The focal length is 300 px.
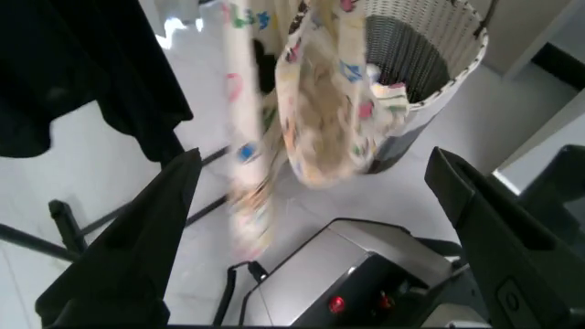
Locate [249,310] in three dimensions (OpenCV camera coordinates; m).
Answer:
(-0.070, 0.261, 0.535)

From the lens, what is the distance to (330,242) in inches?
24.01

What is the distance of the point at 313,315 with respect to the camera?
536 millimetres

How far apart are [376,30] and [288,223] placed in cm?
65.8

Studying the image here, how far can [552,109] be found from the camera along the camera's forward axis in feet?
3.825

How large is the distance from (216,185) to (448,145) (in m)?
0.800

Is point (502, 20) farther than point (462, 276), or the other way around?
point (502, 20)

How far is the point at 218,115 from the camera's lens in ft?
3.430

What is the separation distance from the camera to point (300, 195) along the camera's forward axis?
91.9 cm

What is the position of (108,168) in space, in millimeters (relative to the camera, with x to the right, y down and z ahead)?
(-556, 10, 915)

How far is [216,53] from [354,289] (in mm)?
1010

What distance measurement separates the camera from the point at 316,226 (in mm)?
872

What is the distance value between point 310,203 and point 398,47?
1.855 feet

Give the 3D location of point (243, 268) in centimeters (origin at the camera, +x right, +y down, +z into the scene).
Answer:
(-12.2, 27.6, 80.0)

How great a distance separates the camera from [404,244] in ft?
1.992

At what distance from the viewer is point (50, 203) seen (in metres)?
0.823

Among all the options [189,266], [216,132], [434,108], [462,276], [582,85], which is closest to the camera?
[462,276]

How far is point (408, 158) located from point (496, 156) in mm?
327

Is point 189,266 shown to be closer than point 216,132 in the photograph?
Yes

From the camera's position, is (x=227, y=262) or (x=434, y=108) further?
(x=227, y=262)

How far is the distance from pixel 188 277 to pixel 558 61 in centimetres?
161.1

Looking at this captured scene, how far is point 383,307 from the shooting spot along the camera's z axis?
598 mm

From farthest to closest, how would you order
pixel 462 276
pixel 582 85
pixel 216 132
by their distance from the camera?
pixel 582 85 → pixel 216 132 → pixel 462 276
